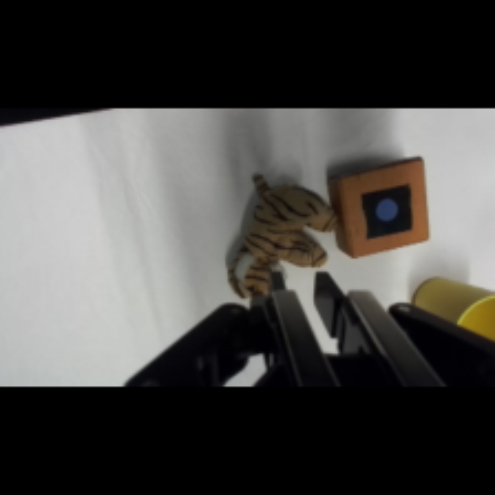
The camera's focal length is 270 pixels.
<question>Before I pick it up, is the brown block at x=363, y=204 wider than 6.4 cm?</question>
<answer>Yes</answer>
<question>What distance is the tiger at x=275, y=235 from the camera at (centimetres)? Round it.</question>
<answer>About 27 cm</answer>
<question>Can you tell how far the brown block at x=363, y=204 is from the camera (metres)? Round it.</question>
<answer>About 0.28 m</answer>
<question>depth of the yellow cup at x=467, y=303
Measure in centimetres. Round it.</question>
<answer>About 27 cm</answer>
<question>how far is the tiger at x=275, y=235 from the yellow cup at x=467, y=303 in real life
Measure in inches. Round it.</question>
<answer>About 8 in</answer>
